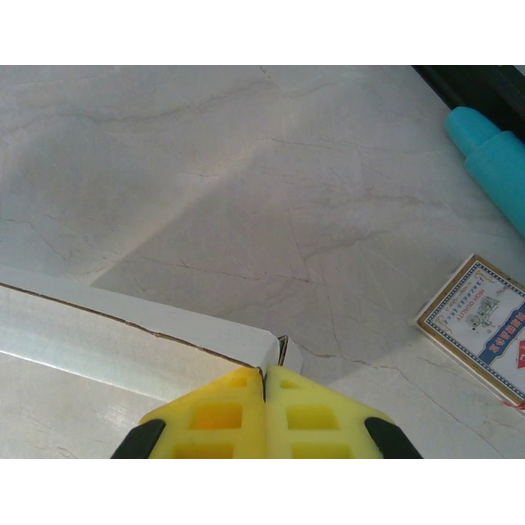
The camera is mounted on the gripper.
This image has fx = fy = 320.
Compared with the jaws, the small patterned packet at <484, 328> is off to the right.
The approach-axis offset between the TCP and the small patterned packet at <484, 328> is 3.4 in.
